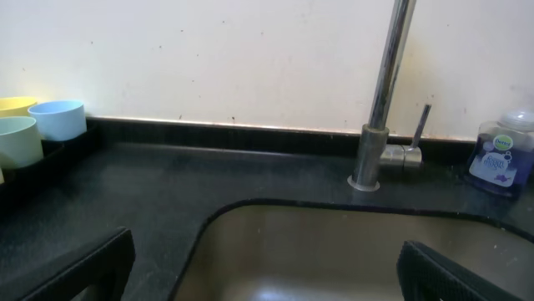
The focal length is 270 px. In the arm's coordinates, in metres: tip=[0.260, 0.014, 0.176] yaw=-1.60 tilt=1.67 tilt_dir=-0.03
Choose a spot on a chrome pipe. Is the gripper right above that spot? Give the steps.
Chrome pipe: at (380, 109)
Spot straight below the gripper: below the image
Error right in the image ≈ 0.125 m
Error up in the image ≈ 0.271 m
Image right, in the arm's axes = (cos(yaw), sin(yaw)) = (cos(-1.60), sin(-1.60)) = (-0.029, -1.000)
Image up, in the arm's axes = (-sin(yaw), cos(yaw)) = (1.000, -0.029)
Move = error right × image right + error up × image up = 0.125 × (-0.029, -1.000) + 0.271 × (1.000, -0.029) = (0.267, -0.133) m
Goal = tip + move = (0.260, 0.014) + (0.267, -0.133) = (0.527, -0.119) m
Distance to move = √(0.267² + (-0.133)²) = 0.298 m
Lined up (within 0.02 m)? 0.298 ≥ 0.02, so no
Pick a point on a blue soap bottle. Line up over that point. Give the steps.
Blue soap bottle: at (496, 155)
Spot straight below the gripper: below the image
Error right in the image ≈ 0.296 m
Error up in the image ≈ 0.273 m
Image right, in the arm's axes = (cos(yaw), sin(yaw)) = (cos(-1.60), sin(-1.60)) = (-0.029, -1.000)
Image up, in the arm's axes = (-sin(yaw), cos(yaw)) = (1.000, -0.029)
Move = error right × image right + error up × image up = 0.296 × (-0.029, -1.000) + 0.273 × (1.000, -0.029) = (0.264, -0.304) m
Goal = tip + move = (0.260, 0.014) + (0.264, -0.304) = (0.524, -0.290) m
Distance to move = √(0.264² + (-0.304)²) = 0.403 m
Lined up already (within 0.02 m)? 0.403 ≥ 0.02, so no
